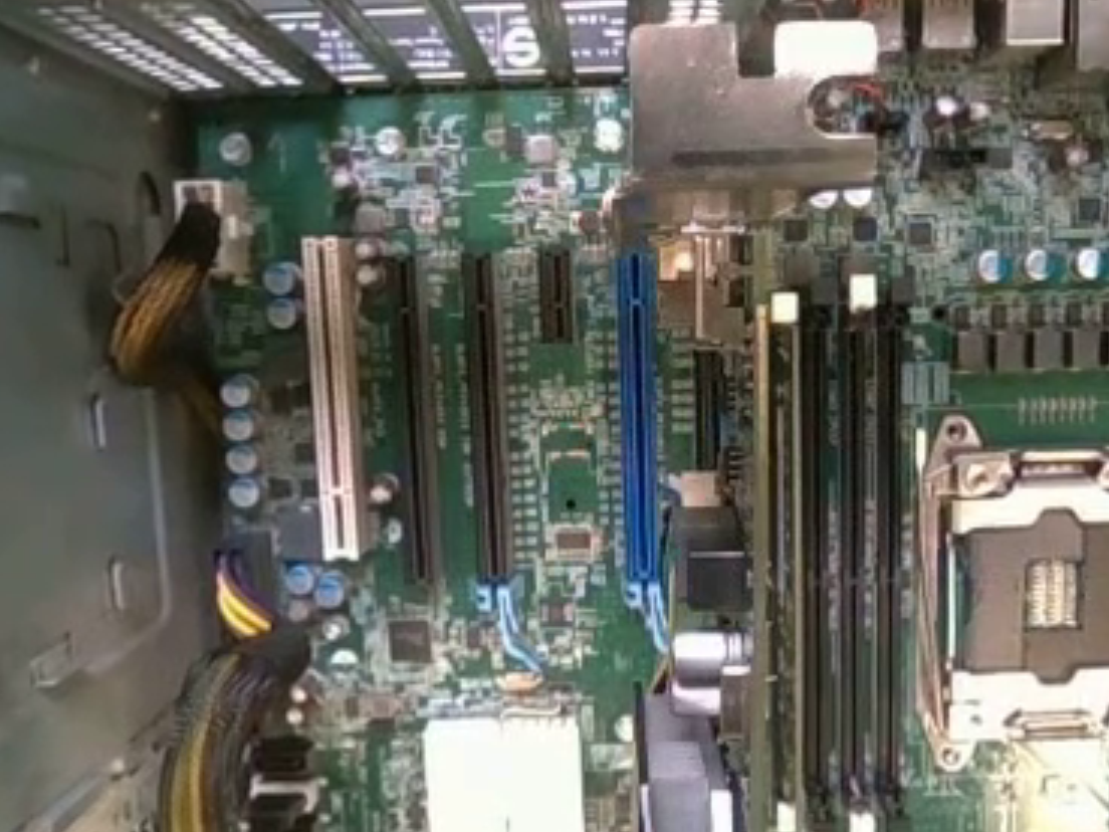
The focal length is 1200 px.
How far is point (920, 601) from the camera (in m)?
0.33
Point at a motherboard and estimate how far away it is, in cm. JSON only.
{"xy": [992, 366], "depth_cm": 32.0}
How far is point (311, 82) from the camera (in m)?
0.30
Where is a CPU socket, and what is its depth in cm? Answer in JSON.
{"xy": [1053, 553], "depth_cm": 33.1}
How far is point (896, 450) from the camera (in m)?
0.33
